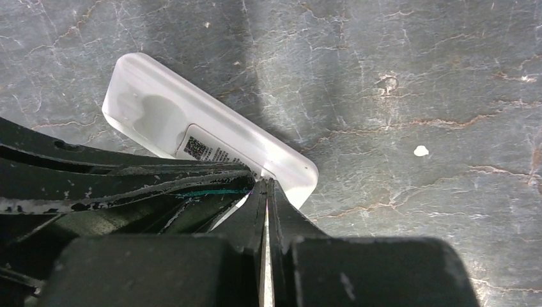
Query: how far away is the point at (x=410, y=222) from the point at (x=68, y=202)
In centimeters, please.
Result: Roughly 16.9 cm in a straight line.
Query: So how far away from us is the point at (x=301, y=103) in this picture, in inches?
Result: Somewhere near 6.1 in.
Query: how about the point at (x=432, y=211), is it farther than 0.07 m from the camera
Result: yep
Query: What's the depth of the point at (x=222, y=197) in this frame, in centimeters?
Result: The camera is 13.3 cm from the point at (x=222, y=197).
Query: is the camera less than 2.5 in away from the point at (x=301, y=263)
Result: yep
